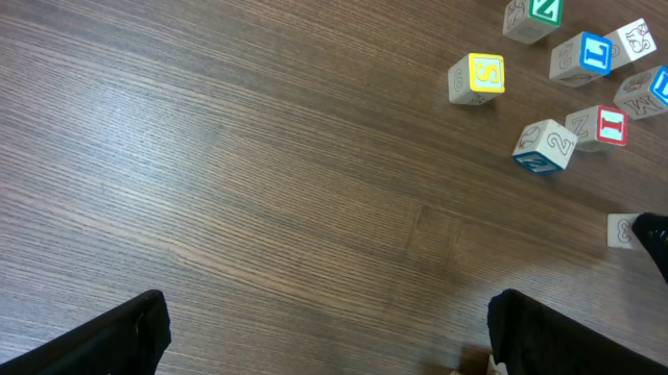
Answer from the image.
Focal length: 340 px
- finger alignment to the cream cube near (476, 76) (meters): right: 0.106 / up: 0.036
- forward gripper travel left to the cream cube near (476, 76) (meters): 0.194
